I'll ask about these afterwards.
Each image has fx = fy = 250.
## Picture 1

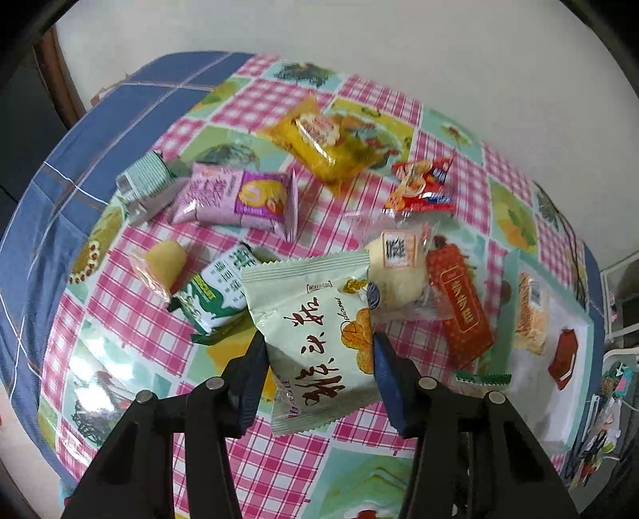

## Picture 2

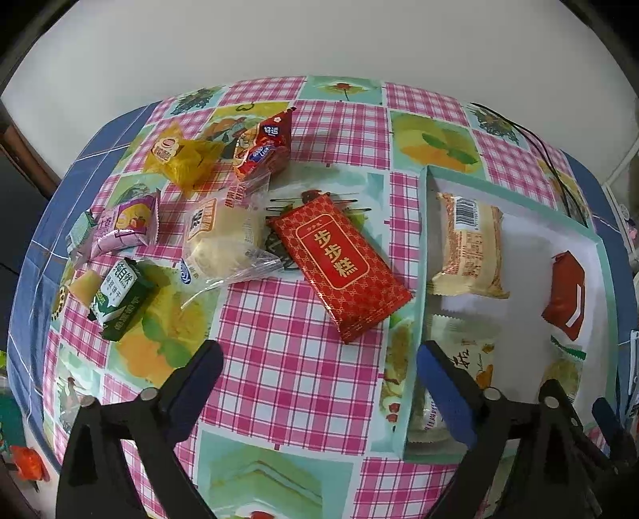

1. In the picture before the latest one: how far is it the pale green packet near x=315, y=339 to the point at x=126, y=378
approximately 17.3 cm
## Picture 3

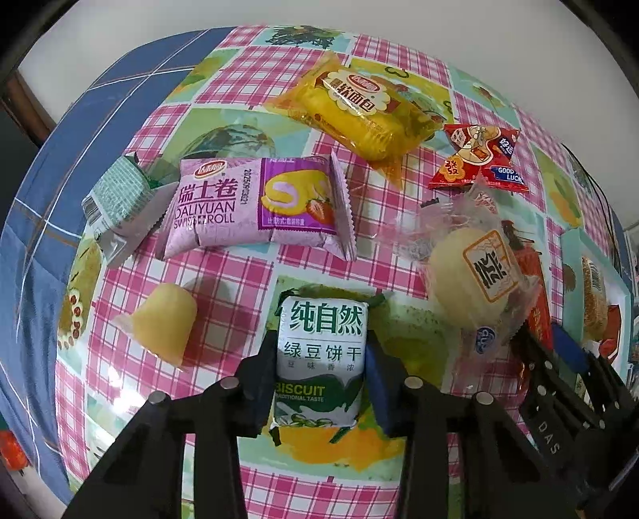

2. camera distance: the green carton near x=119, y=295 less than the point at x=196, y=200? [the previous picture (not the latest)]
yes
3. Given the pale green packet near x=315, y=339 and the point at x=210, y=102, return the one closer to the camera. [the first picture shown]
the pale green packet near x=315, y=339
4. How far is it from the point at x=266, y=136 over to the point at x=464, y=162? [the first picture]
approximately 26.9 cm
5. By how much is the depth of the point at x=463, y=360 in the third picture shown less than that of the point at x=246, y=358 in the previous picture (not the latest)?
3.3 cm
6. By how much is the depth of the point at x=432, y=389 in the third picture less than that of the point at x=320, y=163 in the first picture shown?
12.7 cm
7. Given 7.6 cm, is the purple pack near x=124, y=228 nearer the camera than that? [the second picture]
no
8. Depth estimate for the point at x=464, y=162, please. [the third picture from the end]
approximately 28.0 cm
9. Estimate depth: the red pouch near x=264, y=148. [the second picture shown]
approximately 17.6 cm
